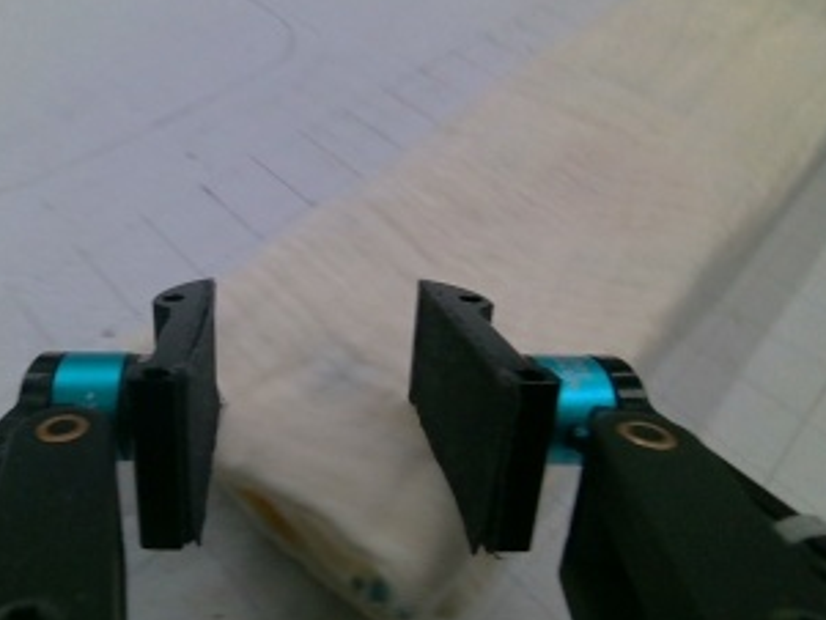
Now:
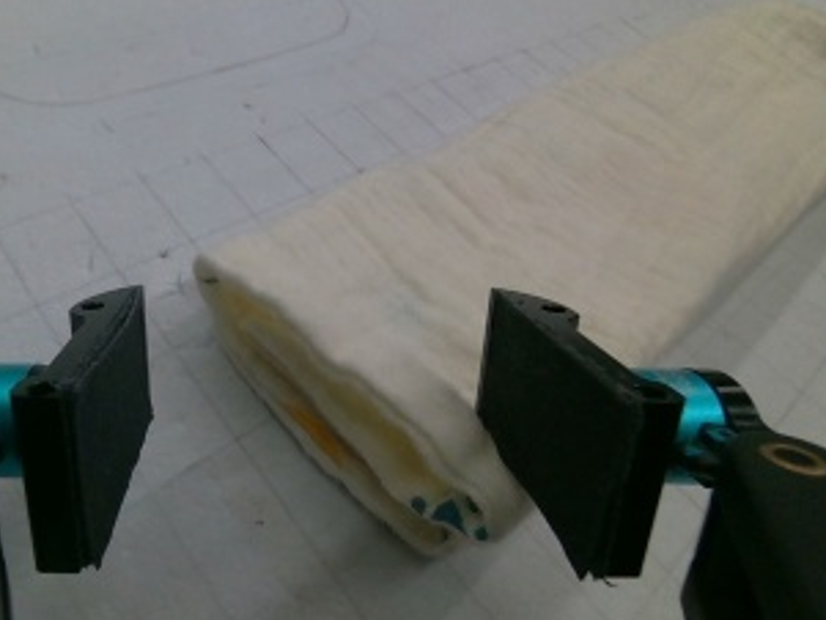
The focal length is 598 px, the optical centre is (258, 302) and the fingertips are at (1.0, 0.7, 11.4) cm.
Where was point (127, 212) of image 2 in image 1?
[69, 294]
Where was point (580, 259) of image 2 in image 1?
[533, 286]
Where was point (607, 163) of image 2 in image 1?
[569, 160]
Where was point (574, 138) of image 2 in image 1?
[532, 137]
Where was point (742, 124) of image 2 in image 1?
[729, 80]
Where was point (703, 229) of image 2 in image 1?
[677, 220]
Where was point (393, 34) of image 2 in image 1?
[342, 46]
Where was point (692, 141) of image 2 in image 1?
[668, 114]
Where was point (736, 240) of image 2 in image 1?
[719, 224]
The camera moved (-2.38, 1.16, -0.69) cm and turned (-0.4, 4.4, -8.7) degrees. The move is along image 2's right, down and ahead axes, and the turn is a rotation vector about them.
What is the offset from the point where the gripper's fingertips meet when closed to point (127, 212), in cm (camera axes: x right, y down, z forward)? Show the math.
Match in image 1: (69, 294)
Lens distortion: small
Without the rotation = (69, 294) rotated by (0.4, -4.4, 8.7) degrees = (21, 257)
Disparity in x = 21 - 127 = -106 px
Pixels from centre = 21 - 258 = -237 px
Depth = (focal length * move right - pixels from centre * move ahead) / disparity = (598 * (-2.38) - (-237) * (-0.69)) / (-106) = (-1423.24 - 163.53) / (-106) = -1586.77 / (-106) = 15.0 cm
Right of the camera = (x - centre x) * depth / focal length = (127 - 258) * 15.0 / 598 = -3.3 cm
Down from the camera = (y - centre y) * depth / focal length = (212 - 302) * 15.0 / 598 = -2.3 cm
From the fingertips = (right, down, depth) - fingertips = (-3.3, -2.3, 15.0) - (1.0, 0.7, 11.4) = (-4.3, -3.0, 3.6) cm
Is that point where the fingertips would close? no
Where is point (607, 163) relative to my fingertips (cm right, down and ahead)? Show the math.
Match in image 1: (569, 160)
Lens distortion: small
Without the rotation = (569, 160) rotated by (0.4, -4.4, 8.7) degrees = (531, 205)
Disparity in x = 531 - 607 = -76 px
Pixels from centre = 531 - 258 = 273 px
Depth = (focal length * move right - pixels from centre * move ahead) / disparity = (598 * (-2.38) - 273 * (-0.69)) / (-76) = (-1423.24 - (-188.37)) / (-76) = -1234.87 / (-76) = 16.2 cm
Right of the camera = (x - centre x) * depth / focal length = (607 - 258) * 16.2 / 598 = 9.5 cm
Down from the camera = (y - centre y) * depth / focal length = (163 - 302) * 16.2 / 598 = -3.8 cm
From the fingertips = (right, down, depth) - fingertips = (9.5, -3.8, 16.2) - (1.0, 0.7, 11.4) = (8.5, -4.5, 4.8) cm
Is that point where the fingertips would close? no
